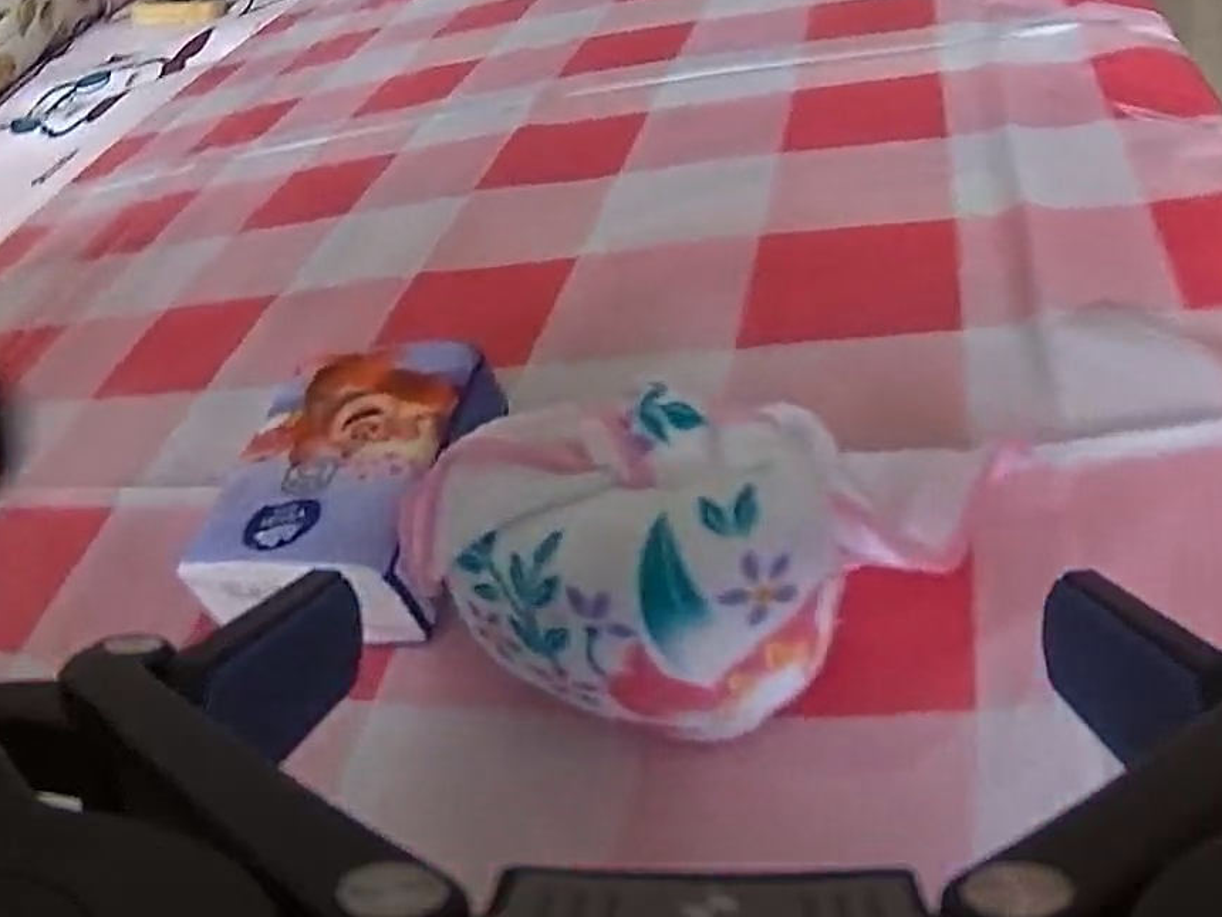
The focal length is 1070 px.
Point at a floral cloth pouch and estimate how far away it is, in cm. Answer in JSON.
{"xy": [654, 558], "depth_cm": 13.6}
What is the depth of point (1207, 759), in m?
0.069
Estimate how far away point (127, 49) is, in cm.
115.5
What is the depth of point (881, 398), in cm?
21.2
